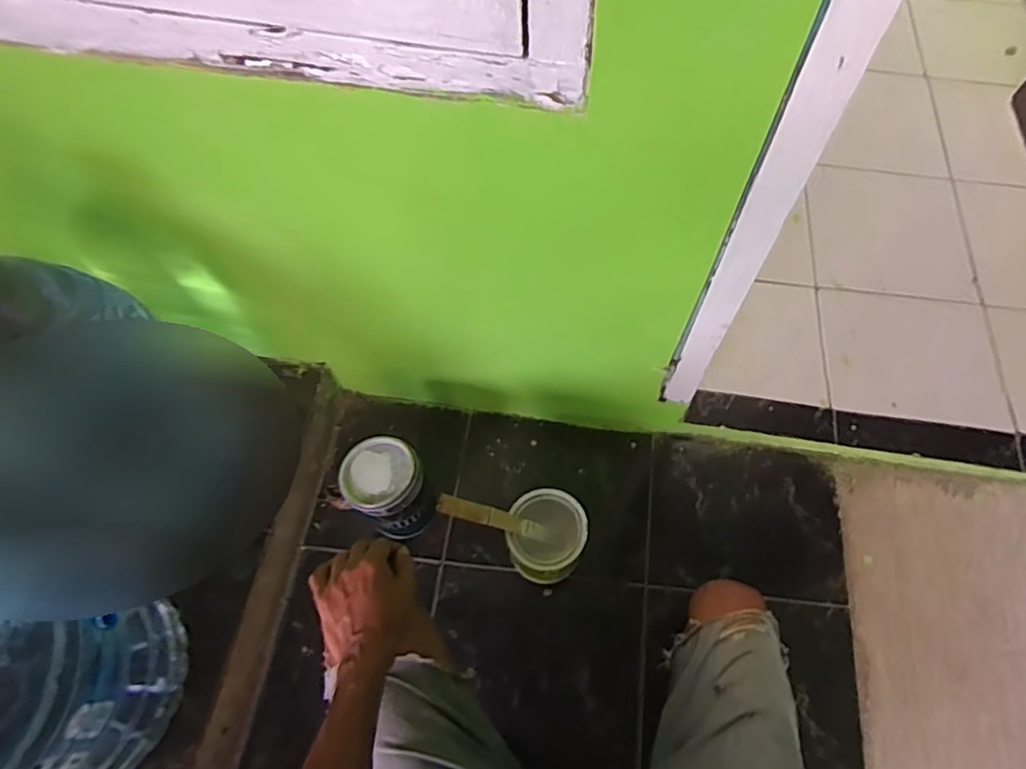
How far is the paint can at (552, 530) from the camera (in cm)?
85.2
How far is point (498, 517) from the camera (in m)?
0.774
